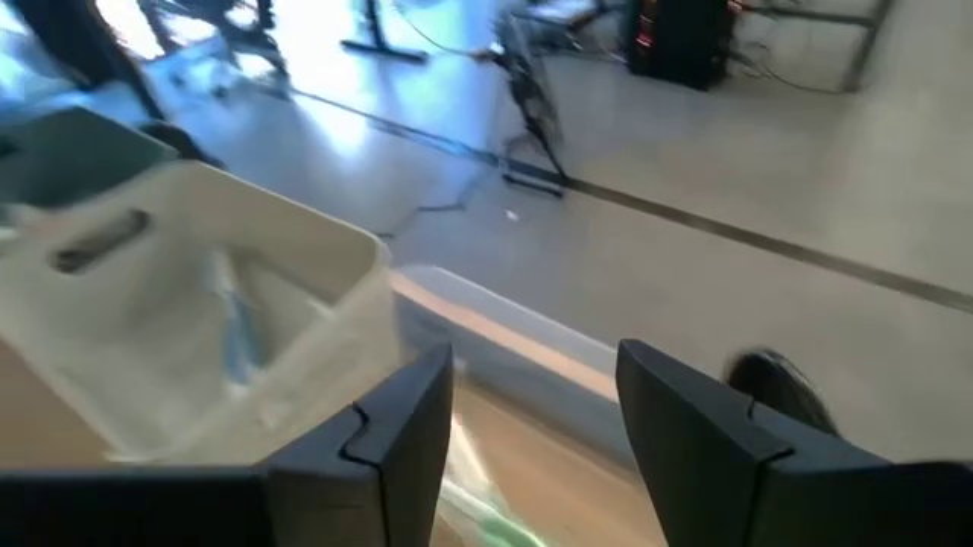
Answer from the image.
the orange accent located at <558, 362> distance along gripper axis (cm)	10.4
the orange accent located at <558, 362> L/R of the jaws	right
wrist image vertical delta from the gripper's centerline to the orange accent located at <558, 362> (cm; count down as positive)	6.4
